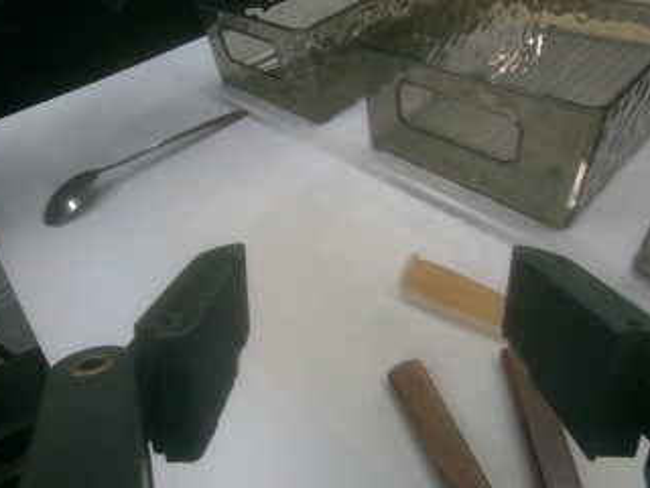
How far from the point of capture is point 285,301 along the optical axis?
23.9cm

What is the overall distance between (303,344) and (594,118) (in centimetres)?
17.1

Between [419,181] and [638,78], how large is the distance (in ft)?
0.424

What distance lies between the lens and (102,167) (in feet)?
1.160

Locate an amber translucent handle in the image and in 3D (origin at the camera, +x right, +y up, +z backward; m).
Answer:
[451, 291], at (0.061, -0.023, -0.212)

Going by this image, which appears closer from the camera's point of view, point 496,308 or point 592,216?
point 496,308

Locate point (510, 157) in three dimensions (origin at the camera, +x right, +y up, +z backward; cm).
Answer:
(10.4, 4.8, -24.4)

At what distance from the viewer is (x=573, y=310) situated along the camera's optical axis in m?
0.075

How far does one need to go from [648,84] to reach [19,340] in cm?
126.7

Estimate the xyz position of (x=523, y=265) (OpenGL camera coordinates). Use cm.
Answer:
(4.2, -0.4, -9.1)

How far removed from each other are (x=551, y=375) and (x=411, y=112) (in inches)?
8.79

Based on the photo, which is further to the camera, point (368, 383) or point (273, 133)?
point (273, 133)

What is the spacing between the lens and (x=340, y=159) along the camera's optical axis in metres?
0.323

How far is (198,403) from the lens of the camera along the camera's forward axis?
71 millimetres

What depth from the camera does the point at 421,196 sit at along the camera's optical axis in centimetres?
28.2

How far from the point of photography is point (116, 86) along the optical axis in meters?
0.470

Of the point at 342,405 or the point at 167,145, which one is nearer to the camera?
the point at 342,405

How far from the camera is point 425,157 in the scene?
0.954ft
